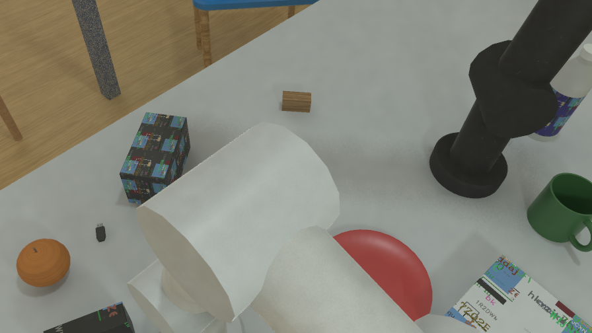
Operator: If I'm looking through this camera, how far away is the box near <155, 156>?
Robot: 706 mm.
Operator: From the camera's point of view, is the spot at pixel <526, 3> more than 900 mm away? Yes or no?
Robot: Yes.
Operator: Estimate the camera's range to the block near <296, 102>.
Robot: 877 mm.
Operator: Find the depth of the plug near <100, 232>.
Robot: 695 mm.
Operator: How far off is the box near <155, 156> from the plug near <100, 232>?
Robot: 136 mm.
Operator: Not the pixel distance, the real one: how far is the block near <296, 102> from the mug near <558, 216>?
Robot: 471 mm.
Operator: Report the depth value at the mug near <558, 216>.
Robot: 720 mm.
